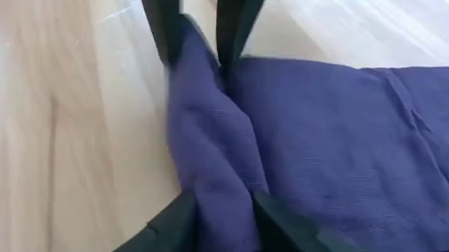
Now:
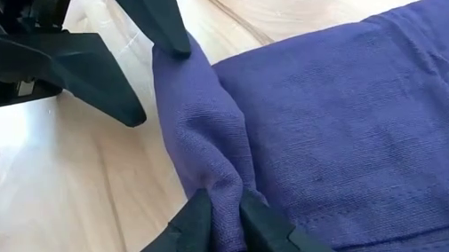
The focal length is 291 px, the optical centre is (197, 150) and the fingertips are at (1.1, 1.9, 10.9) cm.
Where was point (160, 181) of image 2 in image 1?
[110, 156]
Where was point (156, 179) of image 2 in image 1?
[107, 153]
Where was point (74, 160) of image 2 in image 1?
[18, 106]
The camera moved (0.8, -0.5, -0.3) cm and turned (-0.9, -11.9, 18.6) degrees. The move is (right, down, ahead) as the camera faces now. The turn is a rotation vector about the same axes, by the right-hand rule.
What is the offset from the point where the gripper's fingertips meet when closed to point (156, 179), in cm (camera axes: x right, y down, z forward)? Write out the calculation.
Same point in image 1: (107, 153)
Lens distortion: small
Corrected for the turn = (107, 153) rotated by (0.9, 11.9, -18.6) degrees = (174, 166)
Shift in x = 174 - 156 = 18 px
Pixels from centre = 174 - 197 = -23 px
Depth = (focal length * move right - pixels from centre * move ahead) / shift = (291 * 0.8 - (-23) * (-0.3)) / 18 = (232.8 - 6.9) / 18 = 225.9 / 18 = 12.6 cm
Right of the camera = (x - centre x) * depth / focal length = (156 - 197) * 12.6 / 291 = -1.8 cm
Down from the camera = (y - centre y) * depth / focal length = (179 - 150) * 12.6 / 291 = 1.3 cm
From the fingertips = (right, down, depth) - fingertips = (-1.8, 1.3, 12.6) - (1.1, 1.9, 10.9) = (-2.9, -0.6, 1.7) cm
Between the fingers? no
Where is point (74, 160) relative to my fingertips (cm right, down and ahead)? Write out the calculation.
Same point in image 1: (18, 106)
Lens distortion: small
Corrected for the turn = (18, 106) rotated by (0.9, 11.9, -18.6) degrees = (87, 150)
Shift in x = 87 - 74 = 13 px
Pixels from centre = 87 - 197 = -110 px
Depth = (focal length * move right - pixels from centre * move ahead) / shift = (291 * 0.8 - (-110) * (-0.3)) / 13 = (232.8 - 33) / 13 = 199.8 / 13 = 15.4 cm
Right of the camera = (x - centre x) * depth / focal length = (74 - 197) * 15.4 / 291 = -6.5 cm
Down from the camera = (y - centre y) * depth / focal length = (160 - 150) * 15.4 / 291 = 0.5 cm
From the fingertips = (right, down, depth) - fingertips = (-6.5, 0.5, 15.4) - (1.1, 1.9, 10.9) = (-7.6, -1.4, 4.5) cm
Between the fingers? no
